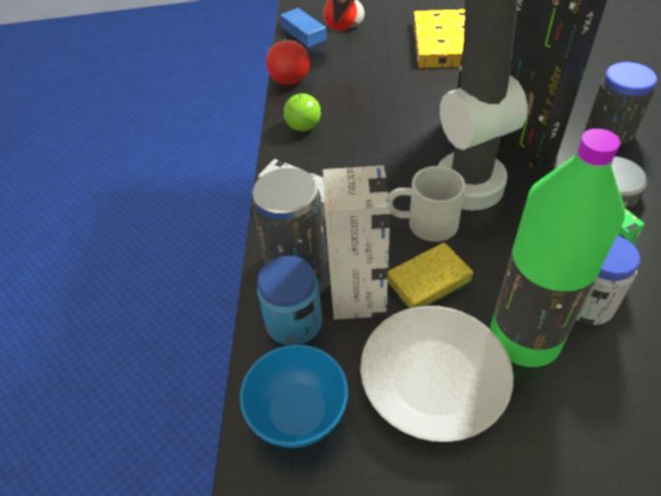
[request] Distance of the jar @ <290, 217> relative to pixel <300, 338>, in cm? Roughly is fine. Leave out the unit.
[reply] 15
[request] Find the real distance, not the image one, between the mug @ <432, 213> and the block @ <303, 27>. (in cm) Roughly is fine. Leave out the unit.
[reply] 60
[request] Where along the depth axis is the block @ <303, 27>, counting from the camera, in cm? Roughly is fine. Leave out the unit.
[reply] 119
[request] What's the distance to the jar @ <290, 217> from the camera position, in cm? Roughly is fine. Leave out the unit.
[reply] 69
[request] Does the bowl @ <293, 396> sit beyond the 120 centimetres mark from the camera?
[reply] no
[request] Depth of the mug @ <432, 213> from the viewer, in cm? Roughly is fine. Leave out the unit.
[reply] 79
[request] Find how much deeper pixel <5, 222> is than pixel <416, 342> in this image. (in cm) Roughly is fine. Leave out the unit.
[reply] 151
